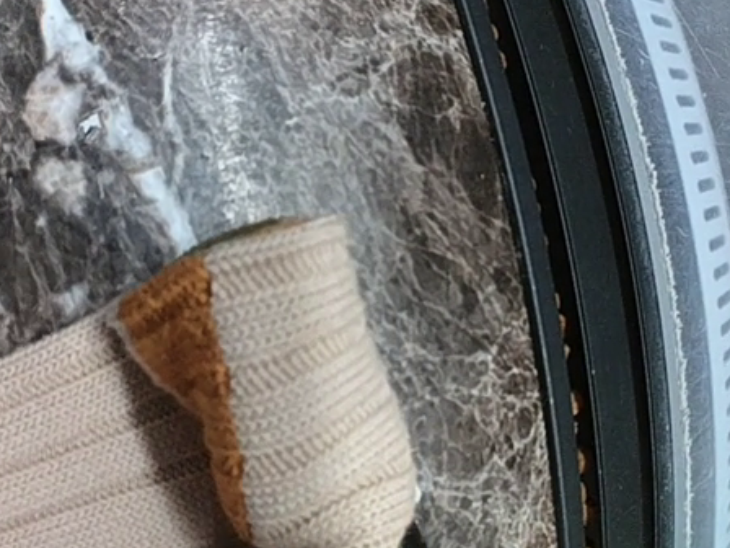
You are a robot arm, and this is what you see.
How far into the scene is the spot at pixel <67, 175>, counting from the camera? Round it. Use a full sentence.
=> The camera depth at the spot at pixel <67, 175> is 3 inches.
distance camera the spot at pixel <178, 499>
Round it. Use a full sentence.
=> The range from the camera to the spot at pixel <178, 499> is 3 inches.
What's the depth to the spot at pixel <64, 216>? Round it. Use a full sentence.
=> The estimated depth of the spot at pixel <64, 216> from the camera is 3 inches.
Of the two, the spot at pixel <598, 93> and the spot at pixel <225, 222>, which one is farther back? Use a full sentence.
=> Between the spot at pixel <225, 222> and the spot at pixel <598, 93>, the one that lies farther from the camera is the spot at pixel <598, 93>.
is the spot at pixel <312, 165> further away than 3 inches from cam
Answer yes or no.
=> Yes.
